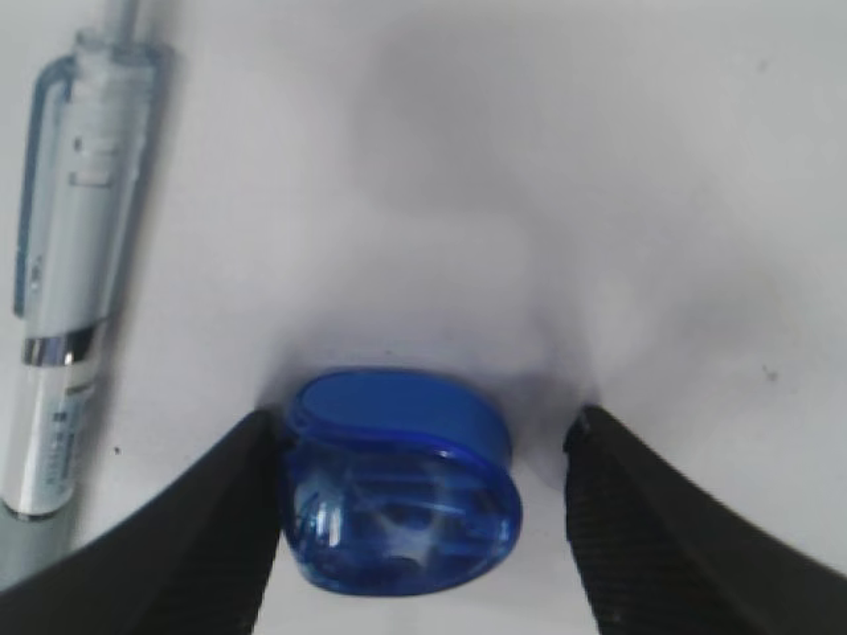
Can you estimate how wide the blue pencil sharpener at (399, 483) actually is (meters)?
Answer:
Approximately 0.036 meters.
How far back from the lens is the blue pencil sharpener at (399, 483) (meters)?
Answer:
Roughly 0.099 meters.
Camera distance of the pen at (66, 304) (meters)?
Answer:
The depth is 0.098 meters.
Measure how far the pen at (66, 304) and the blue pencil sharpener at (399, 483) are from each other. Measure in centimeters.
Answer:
Best guess: 5.7 centimeters.
